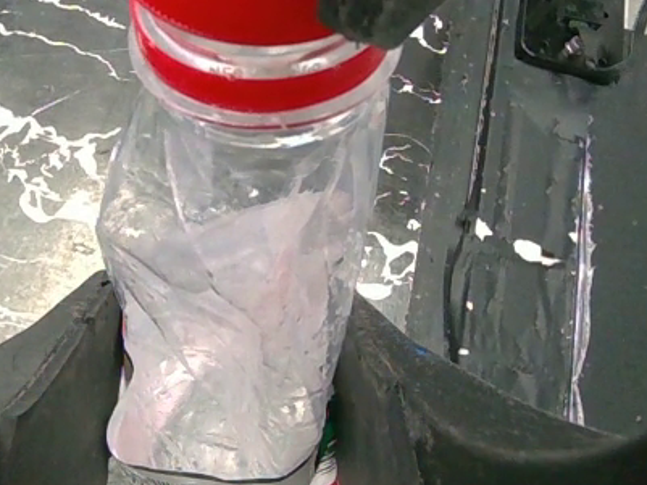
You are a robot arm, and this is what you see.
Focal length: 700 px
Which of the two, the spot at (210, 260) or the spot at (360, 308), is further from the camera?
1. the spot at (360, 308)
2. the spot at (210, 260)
1
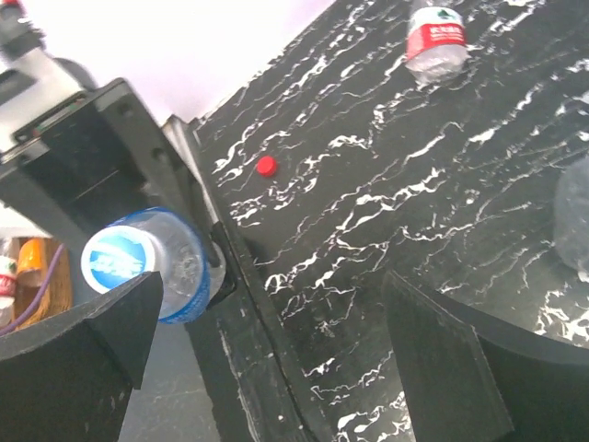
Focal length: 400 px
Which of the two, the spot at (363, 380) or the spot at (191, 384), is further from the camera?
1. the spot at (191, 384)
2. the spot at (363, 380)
1
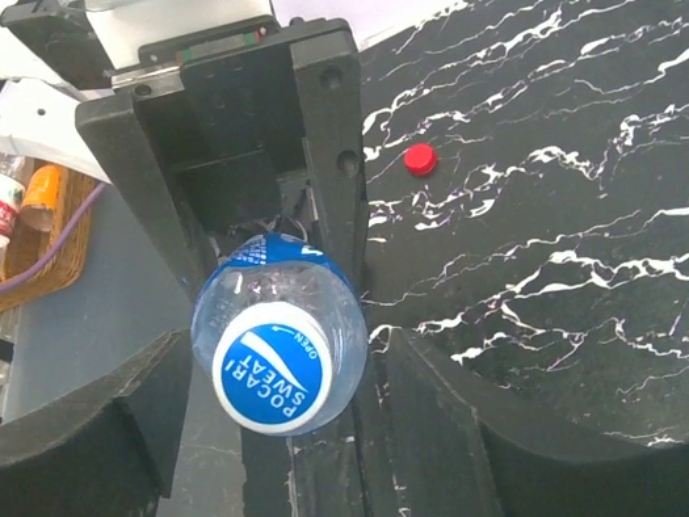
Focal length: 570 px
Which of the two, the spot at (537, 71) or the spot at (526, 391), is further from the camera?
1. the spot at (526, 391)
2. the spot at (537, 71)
2
